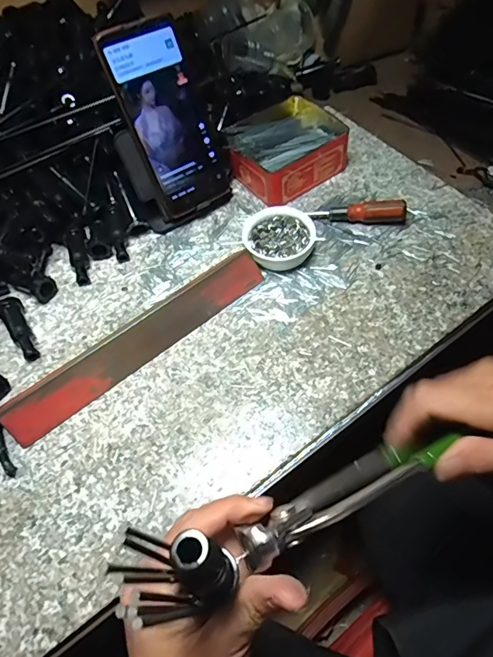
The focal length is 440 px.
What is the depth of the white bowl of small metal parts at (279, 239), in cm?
45.7
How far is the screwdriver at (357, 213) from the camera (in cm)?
48.0
